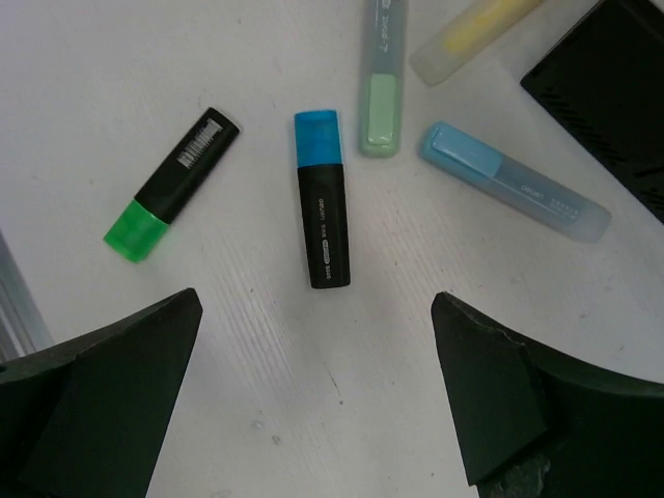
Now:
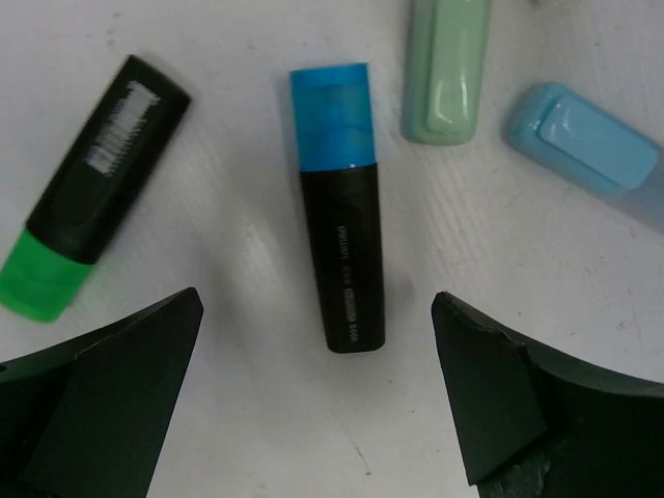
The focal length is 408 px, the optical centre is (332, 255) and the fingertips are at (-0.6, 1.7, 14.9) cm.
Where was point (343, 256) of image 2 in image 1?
[321, 218]
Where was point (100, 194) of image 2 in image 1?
[182, 178]
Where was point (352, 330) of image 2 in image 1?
[327, 270]
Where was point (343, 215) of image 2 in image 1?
[321, 191]
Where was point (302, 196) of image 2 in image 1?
[298, 184]
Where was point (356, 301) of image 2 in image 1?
[329, 249]
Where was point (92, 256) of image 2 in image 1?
[170, 218]
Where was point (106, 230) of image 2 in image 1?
[181, 202]
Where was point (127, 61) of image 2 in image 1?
[207, 110]
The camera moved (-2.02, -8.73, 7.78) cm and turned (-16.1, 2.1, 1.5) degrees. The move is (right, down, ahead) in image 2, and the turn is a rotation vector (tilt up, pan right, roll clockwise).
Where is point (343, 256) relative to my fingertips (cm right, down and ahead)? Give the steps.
Match in image 1: (321, 218)
Lens distortion: small
With the camera's turn undone = (321, 218) rotated by (16.1, -2.1, -1.5) degrees = (302, 96)
Parallax in y = 96 - 256 = -160 px
Pixels from centre = 96 - 255 = -159 px
Depth = (focal length · move down - pixels from centre · move ahead) / parallax = (408 · (-8.73) - (-159) · 7.78) / (-160) = (-3561.84 - (-1237.02)) / (-160) = -2324.82 / (-160) = 14.5 cm
Right of the camera = (x - centre x) · depth / focal length = (343 - 332) · 14.5 / 408 = 0.4 cm
Down from the camera = (y - centre y) · depth / focal length = (256 - 255) · 14.5 / 408 = 0.0 cm
Offset = (right, down, depth) - fingertips = (0.4, 0.0, 14.5) - (-0.6, 1.7, 14.9) = (1.0, -1.7, -0.4) cm
Between the fingers? maybe
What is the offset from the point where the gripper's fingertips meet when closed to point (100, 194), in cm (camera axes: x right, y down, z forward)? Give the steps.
Match in image 1: (182, 178)
Lens distortion: small
With the camera's turn undone = (182, 178) rotated by (16.1, -2.1, -1.5) degrees = (145, 52)
Parallax in y = 52 - 194 = -142 px
Pixels from centre = 52 - 255 = -203 px
Depth = (focal length · move down - pixels from centre · move ahead) / parallax = (408 · (-8.73) - (-203) · 7.78) / (-142) = (-3561.84 - (-1579.34)) / (-142) = -1982.5 / (-142) = 14.0 cm
Right of the camera = (x - centre x) · depth / focal length = (100 - 332) · 14.0 / 408 = -8.0 cm
Down from the camera = (y - centre y) · depth / focal length = (194 - 255) · 14.0 / 408 = -2.1 cm
Offset = (right, down, depth) - fingertips = (-8.0, -2.1, 14.0) - (-0.6, 1.7, 14.9) = (-7.4, -3.8, -0.9) cm
Between the fingers? no
